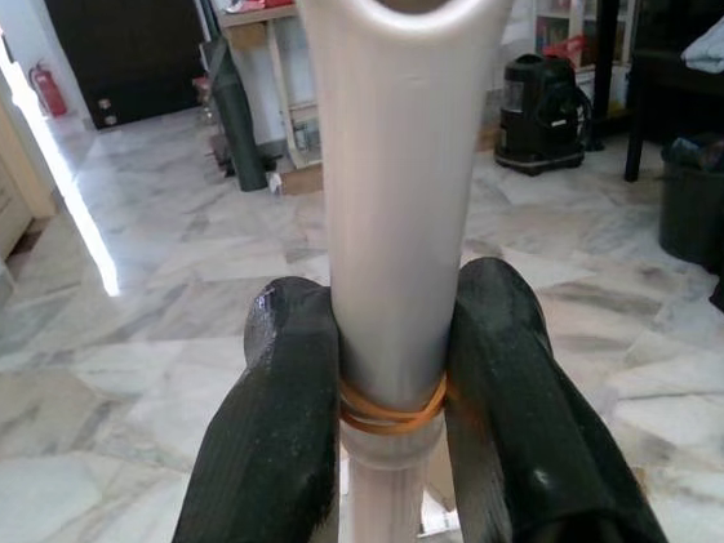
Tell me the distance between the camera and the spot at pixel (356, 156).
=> 0.066 meters.
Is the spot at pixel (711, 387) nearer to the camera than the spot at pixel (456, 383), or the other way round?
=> The spot at pixel (456, 383).
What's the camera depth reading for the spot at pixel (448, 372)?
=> 0.090 meters.
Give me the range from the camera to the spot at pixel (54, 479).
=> 1.044 meters.
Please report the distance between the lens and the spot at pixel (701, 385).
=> 1.023 meters.
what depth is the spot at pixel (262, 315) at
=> 0.090 meters.
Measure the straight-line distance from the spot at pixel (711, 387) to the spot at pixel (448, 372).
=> 1.151 meters.
